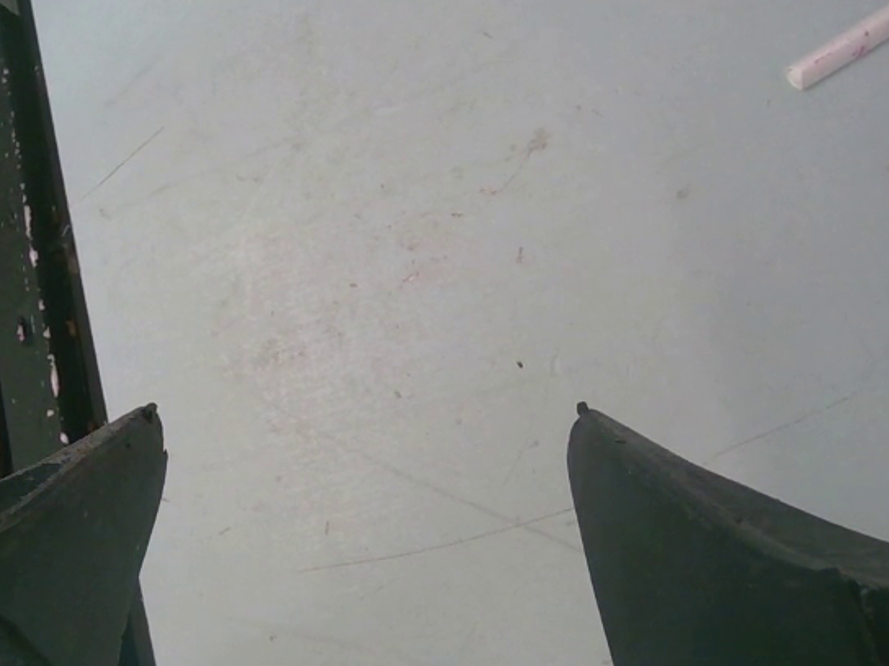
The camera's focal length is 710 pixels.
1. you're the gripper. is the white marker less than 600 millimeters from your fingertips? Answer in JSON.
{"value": true}
